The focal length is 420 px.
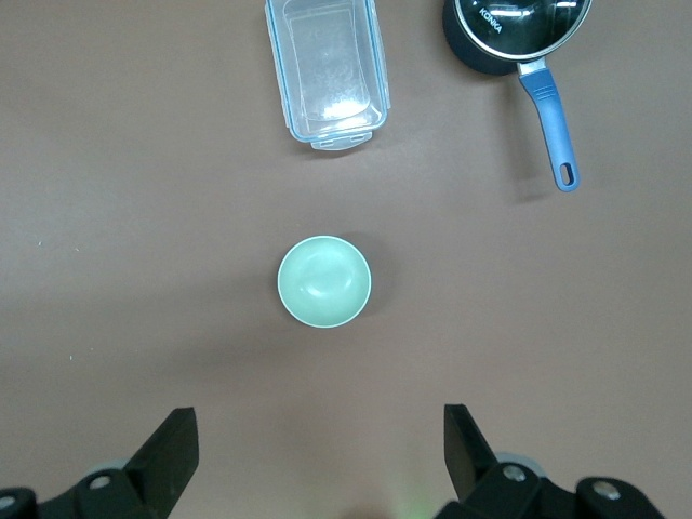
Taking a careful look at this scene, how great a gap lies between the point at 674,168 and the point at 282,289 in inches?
24.03

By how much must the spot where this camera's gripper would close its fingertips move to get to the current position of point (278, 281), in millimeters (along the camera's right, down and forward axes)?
(-93, -29, 457)

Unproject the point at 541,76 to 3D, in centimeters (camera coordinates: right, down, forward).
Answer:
(24.7, -23.8, 53.4)

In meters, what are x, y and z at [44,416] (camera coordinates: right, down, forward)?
(-0.501, 0.257, 0.683)

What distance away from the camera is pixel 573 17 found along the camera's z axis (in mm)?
517

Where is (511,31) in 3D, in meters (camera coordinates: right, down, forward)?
(0.212, -0.298, 0.538)

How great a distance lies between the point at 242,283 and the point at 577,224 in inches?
20.53

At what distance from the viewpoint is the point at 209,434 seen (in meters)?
0.68

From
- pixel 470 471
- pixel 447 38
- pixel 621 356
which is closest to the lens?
pixel 470 471

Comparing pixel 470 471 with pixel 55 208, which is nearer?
pixel 470 471

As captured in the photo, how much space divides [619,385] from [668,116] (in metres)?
0.42

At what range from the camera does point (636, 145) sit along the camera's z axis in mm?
614

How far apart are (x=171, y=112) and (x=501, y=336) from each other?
0.61 meters

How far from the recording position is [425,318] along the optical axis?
656mm

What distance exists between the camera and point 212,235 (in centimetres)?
64.1

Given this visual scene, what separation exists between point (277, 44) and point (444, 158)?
0.28 meters

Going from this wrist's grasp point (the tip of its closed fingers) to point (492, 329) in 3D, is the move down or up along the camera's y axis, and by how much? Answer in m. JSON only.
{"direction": "down", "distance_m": 0.047}

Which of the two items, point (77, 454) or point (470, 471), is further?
point (77, 454)

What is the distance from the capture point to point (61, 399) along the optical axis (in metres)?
0.68

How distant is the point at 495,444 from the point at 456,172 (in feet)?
1.46

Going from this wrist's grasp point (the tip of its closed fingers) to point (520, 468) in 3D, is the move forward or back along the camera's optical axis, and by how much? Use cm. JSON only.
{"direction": "back", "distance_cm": 6.0}

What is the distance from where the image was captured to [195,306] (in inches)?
25.87

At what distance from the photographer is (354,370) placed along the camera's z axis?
66.9 centimetres

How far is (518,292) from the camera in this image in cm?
64.8

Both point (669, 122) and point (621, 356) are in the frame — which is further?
point (621, 356)

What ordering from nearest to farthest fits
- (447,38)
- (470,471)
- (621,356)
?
(470,471)
(447,38)
(621,356)

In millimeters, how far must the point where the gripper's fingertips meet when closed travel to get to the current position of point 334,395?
534
